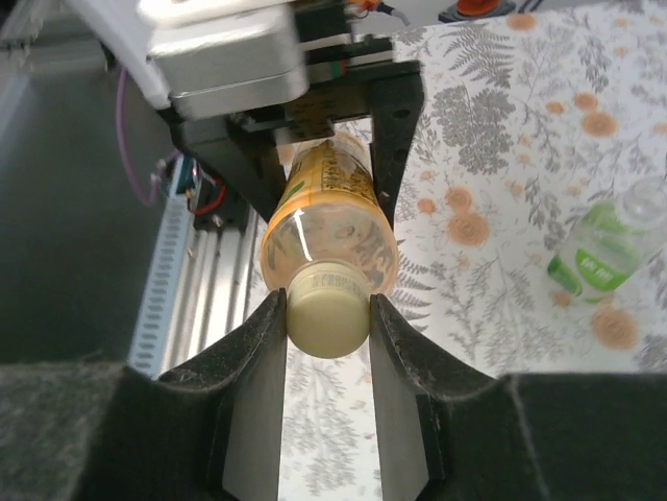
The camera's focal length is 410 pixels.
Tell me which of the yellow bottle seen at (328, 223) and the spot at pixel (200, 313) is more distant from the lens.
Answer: the spot at pixel (200, 313)
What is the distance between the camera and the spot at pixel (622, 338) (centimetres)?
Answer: 39.2 cm
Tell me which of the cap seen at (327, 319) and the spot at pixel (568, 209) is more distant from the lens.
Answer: the spot at pixel (568, 209)
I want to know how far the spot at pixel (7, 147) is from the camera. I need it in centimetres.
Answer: 66.6 cm
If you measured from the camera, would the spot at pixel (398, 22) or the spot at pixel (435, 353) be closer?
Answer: the spot at pixel (435, 353)
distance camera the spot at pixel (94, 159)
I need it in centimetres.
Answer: 62.2 cm
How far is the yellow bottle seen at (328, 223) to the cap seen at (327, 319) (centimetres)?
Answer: 6.7 cm
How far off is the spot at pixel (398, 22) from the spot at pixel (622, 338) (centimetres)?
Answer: 59.5 cm
